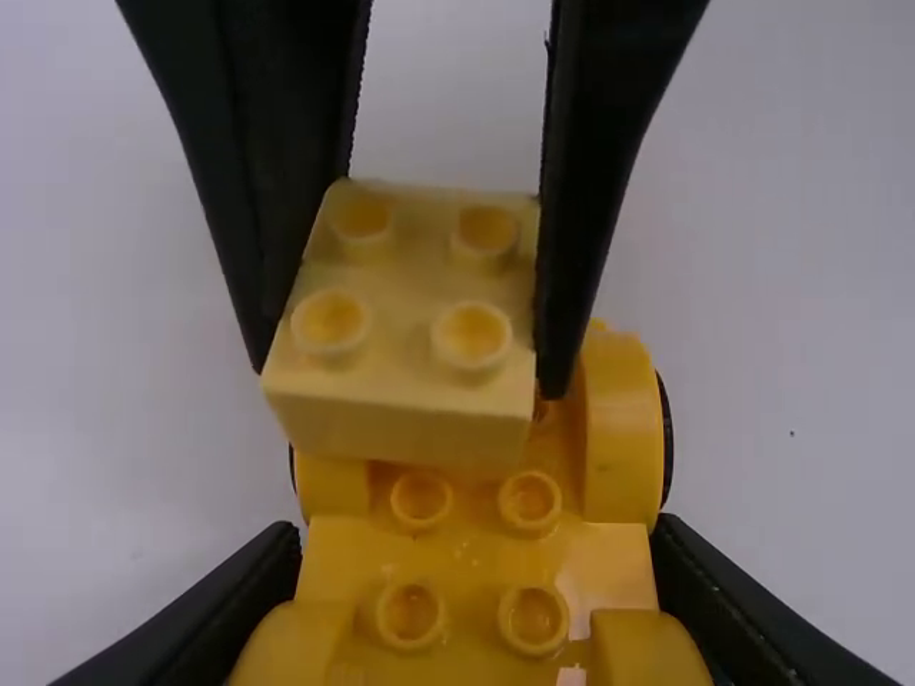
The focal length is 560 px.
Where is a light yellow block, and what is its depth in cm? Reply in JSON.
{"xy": [358, 392], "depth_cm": 6.9}
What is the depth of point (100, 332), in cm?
13.0
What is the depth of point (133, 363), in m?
0.125
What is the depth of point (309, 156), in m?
0.082
